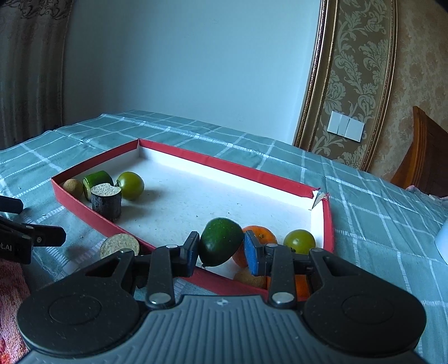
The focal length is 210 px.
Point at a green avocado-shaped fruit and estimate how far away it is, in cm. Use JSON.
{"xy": [221, 238], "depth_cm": 12.9}
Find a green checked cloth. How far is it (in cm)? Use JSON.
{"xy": [386, 228], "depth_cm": 28.6}
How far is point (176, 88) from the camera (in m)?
0.834
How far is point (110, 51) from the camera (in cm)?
75.3
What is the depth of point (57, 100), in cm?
82.4
